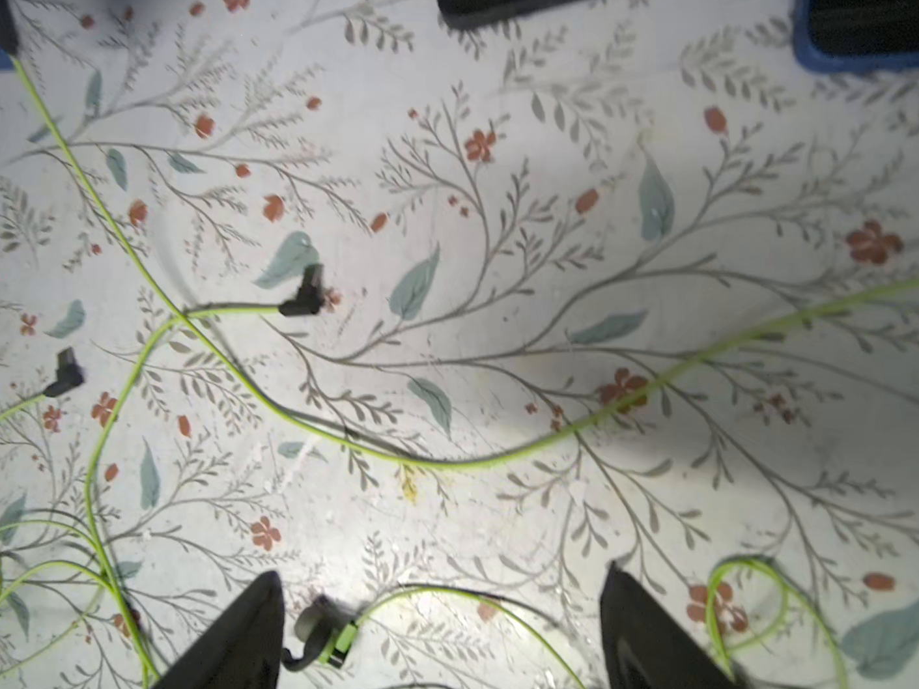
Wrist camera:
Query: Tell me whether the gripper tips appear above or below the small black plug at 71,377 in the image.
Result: below
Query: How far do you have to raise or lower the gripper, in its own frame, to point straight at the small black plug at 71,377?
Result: 0.8 inches down
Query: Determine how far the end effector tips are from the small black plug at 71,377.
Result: 8.9 inches
